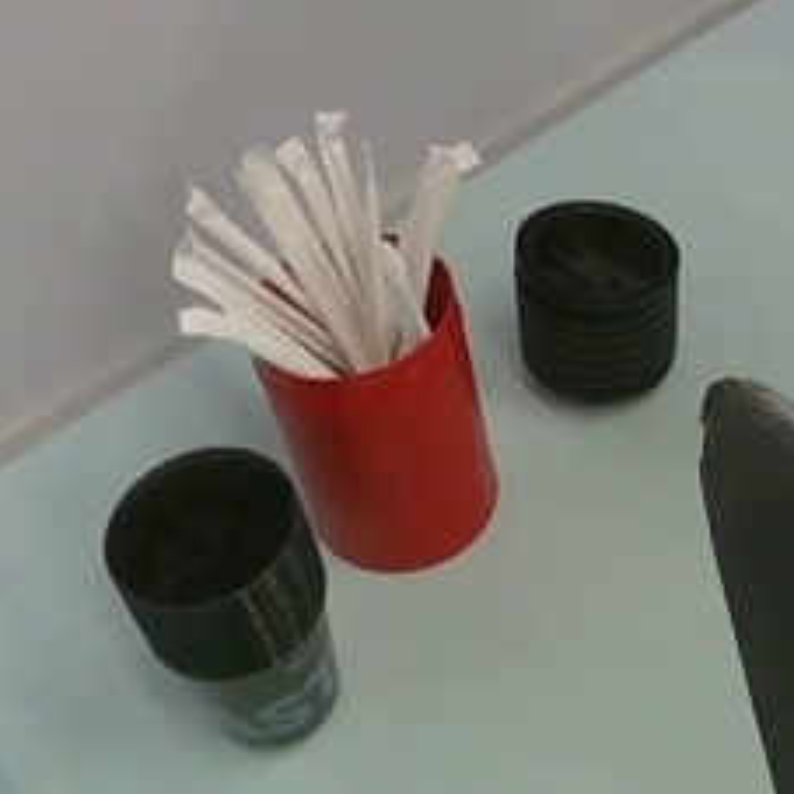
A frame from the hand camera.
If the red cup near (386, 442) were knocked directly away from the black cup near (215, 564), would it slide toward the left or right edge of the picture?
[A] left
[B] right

[B]

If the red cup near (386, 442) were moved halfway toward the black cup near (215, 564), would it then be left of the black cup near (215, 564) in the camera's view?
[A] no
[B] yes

[A]

